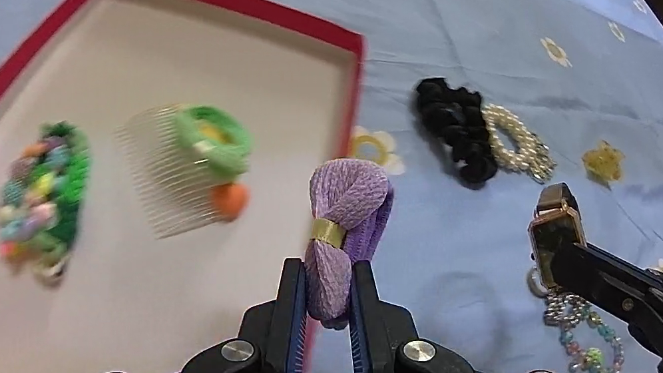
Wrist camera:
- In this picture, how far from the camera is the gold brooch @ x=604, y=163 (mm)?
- Approx. 328 millimetres.
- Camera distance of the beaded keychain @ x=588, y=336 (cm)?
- Approx. 23.5 centimetres.
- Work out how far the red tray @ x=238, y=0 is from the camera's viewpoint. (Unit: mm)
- Approx. 280 millimetres.
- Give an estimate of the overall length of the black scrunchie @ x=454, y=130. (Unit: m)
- Approx. 0.088 metres.
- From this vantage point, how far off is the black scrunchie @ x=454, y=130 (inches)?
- Approx. 10.8 inches.
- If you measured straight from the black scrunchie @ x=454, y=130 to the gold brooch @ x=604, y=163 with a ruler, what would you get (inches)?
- Approx. 7.4 inches.
